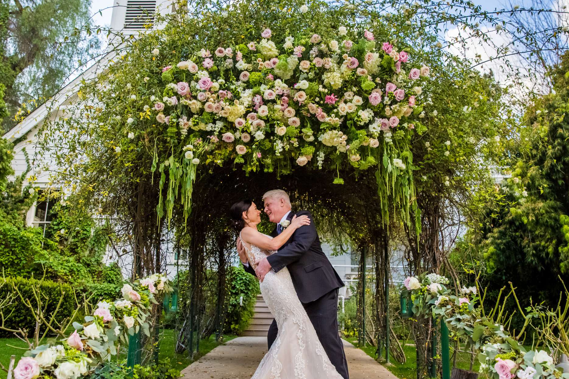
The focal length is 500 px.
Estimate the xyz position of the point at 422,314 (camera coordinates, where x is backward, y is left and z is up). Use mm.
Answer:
(-4269, -1178, -1070)

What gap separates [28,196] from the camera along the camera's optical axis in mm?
10914

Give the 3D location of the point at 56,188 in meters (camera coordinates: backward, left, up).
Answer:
(-6.57, 2.98, 0.01)

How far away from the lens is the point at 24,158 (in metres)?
12.4

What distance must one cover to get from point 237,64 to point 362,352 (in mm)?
5751

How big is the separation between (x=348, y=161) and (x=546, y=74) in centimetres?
741

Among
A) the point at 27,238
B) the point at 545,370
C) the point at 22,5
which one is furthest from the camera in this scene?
the point at 22,5

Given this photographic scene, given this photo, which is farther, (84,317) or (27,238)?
(27,238)

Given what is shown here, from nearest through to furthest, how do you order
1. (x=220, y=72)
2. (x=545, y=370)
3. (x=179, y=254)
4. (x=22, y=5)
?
(x=545, y=370), (x=220, y=72), (x=179, y=254), (x=22, y=5)

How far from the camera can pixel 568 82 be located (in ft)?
37.6

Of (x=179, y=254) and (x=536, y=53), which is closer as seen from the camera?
(x=536, y=53)

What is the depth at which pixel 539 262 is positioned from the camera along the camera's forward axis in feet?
34.1

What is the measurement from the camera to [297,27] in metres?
3.97

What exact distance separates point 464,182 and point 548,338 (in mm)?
1468

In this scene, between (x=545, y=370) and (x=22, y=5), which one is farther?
(x=22, y=5)

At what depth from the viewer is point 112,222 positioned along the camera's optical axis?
17.5 ft

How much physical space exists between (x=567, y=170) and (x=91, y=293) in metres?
9.87

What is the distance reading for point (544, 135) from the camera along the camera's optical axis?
30.2ft

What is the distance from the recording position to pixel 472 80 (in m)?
4.21

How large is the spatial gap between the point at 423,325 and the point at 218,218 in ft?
11.6

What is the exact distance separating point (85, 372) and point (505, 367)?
2011mm

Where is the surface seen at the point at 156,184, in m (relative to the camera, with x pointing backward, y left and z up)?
(-4.49, 1.15, 0.05)

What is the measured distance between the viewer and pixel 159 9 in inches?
165
